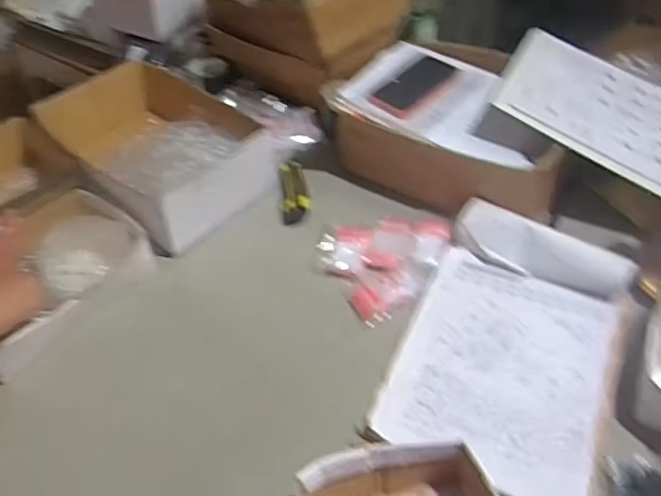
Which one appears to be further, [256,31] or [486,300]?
[256,31]

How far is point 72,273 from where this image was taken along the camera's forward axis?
31.41 inches

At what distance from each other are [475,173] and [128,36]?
0.87m

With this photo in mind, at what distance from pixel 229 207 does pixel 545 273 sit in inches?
17.45

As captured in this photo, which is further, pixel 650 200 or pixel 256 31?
pixel 256 31

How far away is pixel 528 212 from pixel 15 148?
31.93 inches

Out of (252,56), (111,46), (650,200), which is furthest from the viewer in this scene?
(111,46)

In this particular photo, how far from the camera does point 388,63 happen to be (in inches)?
37.55

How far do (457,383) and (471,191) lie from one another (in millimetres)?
275

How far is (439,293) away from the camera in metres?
0.79

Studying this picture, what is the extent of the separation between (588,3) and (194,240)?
3.225 ft

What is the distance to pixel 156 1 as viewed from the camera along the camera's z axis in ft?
4.02

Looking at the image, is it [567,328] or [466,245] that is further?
[466,245]

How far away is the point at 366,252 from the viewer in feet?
2.82

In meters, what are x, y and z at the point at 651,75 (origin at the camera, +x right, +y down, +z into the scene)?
(0.516, -0.283, 0.982)

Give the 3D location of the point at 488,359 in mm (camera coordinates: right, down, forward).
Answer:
(176, 119, 732)

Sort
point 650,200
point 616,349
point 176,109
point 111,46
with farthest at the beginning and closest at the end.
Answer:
point 111,46
point 176,109
point 650,200
point 616,349

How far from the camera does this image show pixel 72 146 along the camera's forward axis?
3.229ft

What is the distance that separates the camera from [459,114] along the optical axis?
888mm

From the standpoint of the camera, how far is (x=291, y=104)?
43.60 inches

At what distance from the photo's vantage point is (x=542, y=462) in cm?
65.2

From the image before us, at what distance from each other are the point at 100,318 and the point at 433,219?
464 millimetres

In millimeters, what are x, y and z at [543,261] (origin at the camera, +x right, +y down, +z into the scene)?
(266, 11, 798)
